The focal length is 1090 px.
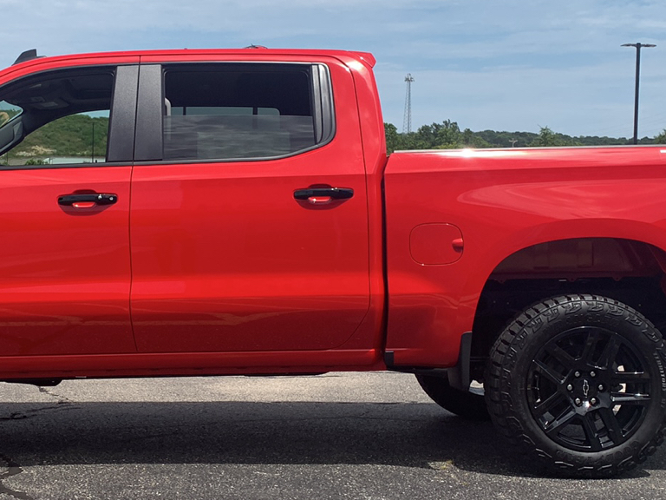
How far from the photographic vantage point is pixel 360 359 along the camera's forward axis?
17.5ft

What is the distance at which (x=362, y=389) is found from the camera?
8.17 m

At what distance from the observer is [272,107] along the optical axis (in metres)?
5.39

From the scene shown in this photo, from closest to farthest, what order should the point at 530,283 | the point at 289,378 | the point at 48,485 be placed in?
the point at 48,485 → the point at 530,283 → the point at 289,378

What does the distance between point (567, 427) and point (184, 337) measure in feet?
6.46

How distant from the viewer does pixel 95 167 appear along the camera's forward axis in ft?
16.7

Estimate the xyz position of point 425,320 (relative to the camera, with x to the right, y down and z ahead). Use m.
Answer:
(0.43, 0.33, 5.28)

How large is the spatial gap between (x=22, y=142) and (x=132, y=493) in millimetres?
1802

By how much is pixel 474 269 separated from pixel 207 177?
133 cm

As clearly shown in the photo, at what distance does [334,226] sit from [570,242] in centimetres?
127

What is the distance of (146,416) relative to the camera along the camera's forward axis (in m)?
6.75

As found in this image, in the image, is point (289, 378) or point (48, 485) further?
point (289, 378)

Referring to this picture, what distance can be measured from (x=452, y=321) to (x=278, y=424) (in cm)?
170

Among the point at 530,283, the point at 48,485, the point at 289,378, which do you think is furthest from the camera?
the point at 289,378

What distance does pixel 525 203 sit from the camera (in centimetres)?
526

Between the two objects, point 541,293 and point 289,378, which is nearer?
point 541,293

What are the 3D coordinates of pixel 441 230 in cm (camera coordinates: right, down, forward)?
(50, -9, 522)

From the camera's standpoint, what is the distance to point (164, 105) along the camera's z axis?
527 cm

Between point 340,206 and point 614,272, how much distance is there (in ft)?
5.05

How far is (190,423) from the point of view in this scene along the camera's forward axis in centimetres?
655

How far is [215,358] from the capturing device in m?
5.18

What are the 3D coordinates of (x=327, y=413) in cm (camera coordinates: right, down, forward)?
(-4, 104, 699)
